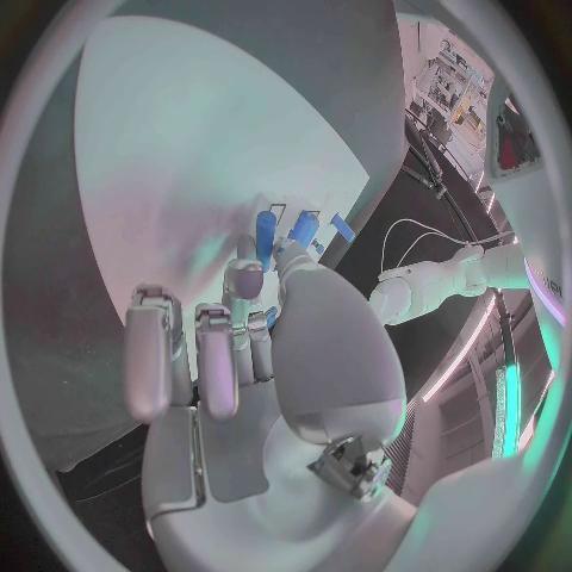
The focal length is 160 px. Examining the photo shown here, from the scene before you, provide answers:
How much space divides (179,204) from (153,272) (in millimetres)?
40

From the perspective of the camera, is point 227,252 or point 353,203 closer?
point 227,252

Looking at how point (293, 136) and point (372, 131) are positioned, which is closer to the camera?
point (293, 136)

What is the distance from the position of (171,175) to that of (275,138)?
0.067 meters

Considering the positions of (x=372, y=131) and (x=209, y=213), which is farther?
(x=372, y=131)

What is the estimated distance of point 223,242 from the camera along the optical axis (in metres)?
0.118

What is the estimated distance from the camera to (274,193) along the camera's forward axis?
0.405 feet

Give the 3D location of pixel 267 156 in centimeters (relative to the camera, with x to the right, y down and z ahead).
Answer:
(-0.9, -6.9, 9.5)

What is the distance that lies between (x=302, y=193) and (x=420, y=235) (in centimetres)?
67.9

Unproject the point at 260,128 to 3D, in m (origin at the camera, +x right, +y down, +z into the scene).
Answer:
(-0.012, -0.074, 0.077)

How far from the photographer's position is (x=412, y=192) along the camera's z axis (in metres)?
0.496

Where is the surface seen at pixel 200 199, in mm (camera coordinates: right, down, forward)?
(-46, -40, 81)

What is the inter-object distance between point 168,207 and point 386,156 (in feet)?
1.334

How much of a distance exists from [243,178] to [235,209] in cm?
1.9

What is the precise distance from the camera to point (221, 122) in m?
0.061

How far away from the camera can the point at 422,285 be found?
28.4cm

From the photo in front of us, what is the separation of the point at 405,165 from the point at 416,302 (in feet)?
1.760

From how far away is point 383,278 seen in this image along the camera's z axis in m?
0.336

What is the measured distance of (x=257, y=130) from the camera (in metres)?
0.077

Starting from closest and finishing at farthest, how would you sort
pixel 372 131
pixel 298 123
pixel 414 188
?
1. pixel 298 123
2. pixel 372 131
3. pixel 414 188

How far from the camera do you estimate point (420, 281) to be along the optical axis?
0.288 meters

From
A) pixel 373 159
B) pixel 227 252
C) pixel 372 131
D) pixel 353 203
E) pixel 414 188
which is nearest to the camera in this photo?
pixel 227 252

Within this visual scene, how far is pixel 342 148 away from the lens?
0.146m
